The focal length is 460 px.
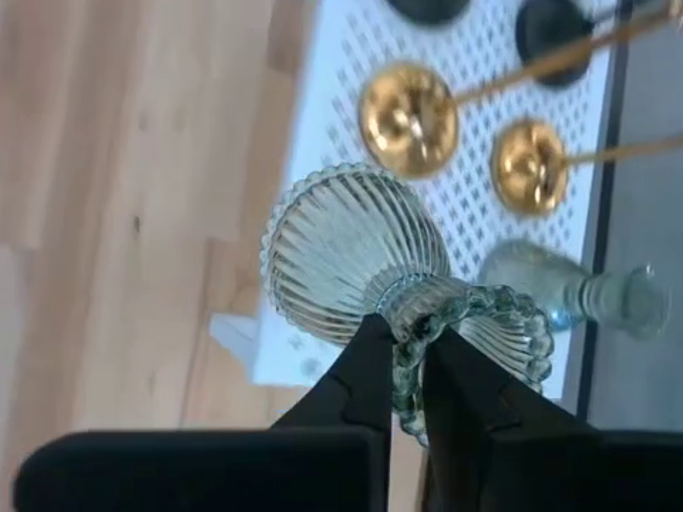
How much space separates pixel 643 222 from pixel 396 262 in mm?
2240

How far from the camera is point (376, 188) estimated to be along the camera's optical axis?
13.4 centimetres

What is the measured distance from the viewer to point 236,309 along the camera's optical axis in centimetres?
38.5

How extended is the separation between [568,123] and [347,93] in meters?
0.17

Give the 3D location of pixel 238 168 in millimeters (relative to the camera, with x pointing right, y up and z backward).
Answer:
(-84, 71, -381)

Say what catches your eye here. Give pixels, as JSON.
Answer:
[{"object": "grey-green glass holder", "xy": [383, 285]}]

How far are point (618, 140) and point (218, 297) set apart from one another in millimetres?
2024

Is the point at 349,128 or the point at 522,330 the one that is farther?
the point at 349,128

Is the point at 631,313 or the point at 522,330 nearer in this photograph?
the point at 522,330

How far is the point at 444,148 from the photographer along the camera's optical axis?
0.27m

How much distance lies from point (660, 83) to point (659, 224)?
630mm

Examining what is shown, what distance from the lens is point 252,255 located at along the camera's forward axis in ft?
1.27

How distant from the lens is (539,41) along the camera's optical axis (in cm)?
29.7

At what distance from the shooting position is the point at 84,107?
0.34m

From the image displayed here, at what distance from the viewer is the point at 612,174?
1848 mm

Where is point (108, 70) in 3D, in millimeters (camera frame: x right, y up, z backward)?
(-168, 134, -340)

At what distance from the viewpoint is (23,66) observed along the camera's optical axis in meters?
0.32

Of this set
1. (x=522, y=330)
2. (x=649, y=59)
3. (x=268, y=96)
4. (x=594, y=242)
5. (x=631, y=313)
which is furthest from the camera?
(x=649, y=59)
